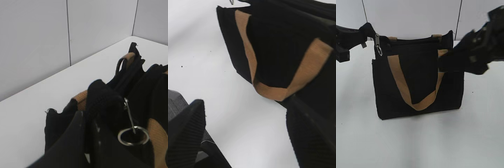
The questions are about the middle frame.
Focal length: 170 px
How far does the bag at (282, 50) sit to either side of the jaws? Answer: Centering the tool tip on the bag at (282, 50) calls for a sideways translation of 6.2 centimetres right.
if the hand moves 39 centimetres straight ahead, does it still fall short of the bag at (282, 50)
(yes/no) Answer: no
